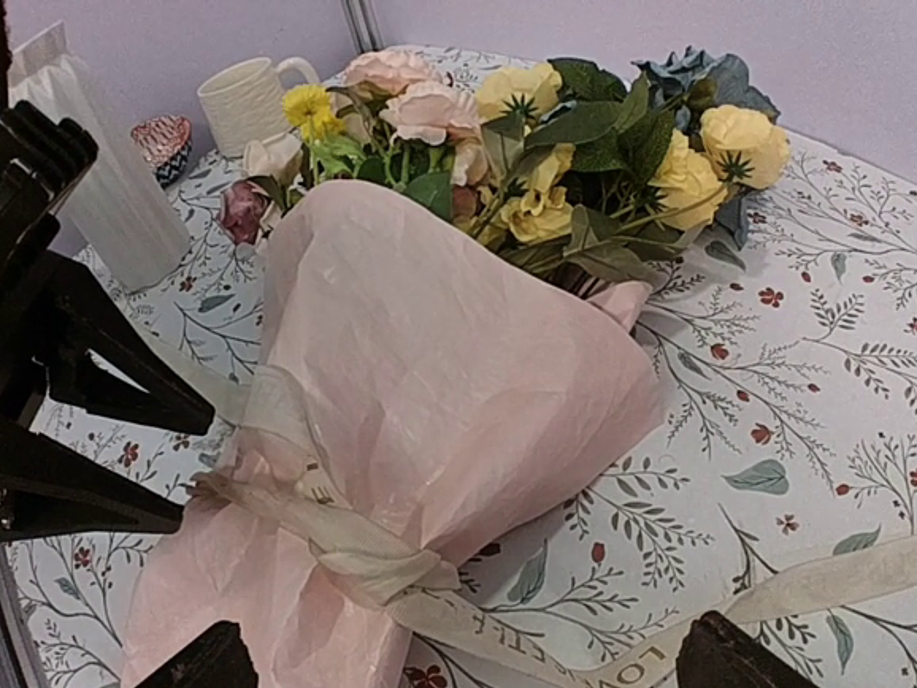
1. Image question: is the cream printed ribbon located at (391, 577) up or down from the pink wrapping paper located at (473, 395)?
Down.
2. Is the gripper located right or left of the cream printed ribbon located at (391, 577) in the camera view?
Right.
